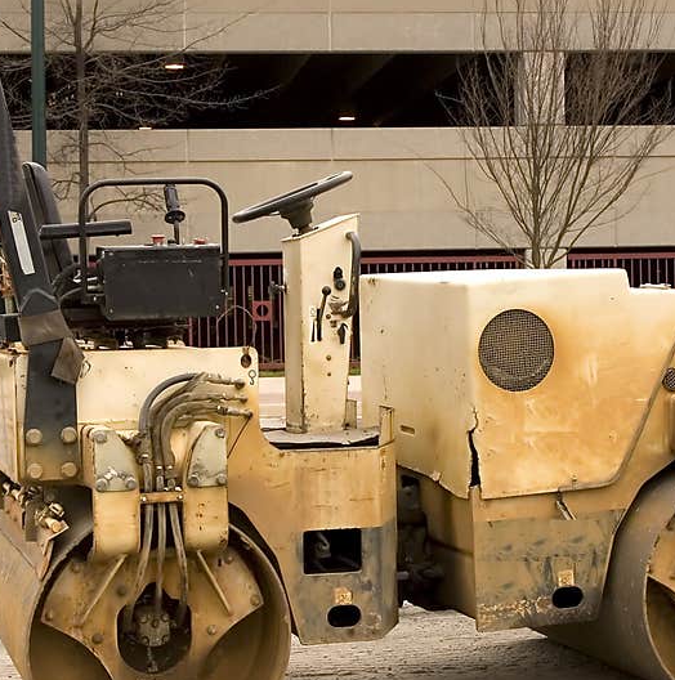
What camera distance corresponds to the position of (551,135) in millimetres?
25310

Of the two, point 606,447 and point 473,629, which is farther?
point 473,629

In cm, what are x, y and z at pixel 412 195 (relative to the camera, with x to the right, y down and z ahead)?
(130, -250, 2730)

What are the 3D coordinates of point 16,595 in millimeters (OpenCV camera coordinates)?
(-1203, 957, 5923)

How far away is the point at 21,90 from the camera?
27.3m

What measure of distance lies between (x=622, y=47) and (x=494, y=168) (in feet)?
9.38

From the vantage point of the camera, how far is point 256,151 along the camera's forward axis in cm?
2681

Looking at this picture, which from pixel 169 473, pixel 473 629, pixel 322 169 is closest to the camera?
pixel 169 473

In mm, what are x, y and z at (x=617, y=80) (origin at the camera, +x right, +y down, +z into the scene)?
(4497, -4166, 25423)

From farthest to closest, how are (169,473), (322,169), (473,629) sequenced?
(322,169), (473,629), (169,473)

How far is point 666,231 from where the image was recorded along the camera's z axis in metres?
28.0

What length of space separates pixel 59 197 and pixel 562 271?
21.1 meters

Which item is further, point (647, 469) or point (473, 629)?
point (473, 629)

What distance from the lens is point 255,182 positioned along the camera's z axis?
2690cm

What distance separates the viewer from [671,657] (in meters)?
6.47

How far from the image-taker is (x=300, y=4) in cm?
2691

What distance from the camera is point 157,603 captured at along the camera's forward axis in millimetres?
5785

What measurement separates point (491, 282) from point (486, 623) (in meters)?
1.35

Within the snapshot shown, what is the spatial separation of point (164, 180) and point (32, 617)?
167 cm

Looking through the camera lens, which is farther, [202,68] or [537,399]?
[202,68]

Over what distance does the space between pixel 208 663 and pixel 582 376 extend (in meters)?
1.86

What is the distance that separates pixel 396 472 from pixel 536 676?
136 centimetres

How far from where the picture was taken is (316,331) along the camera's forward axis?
20.9 feet
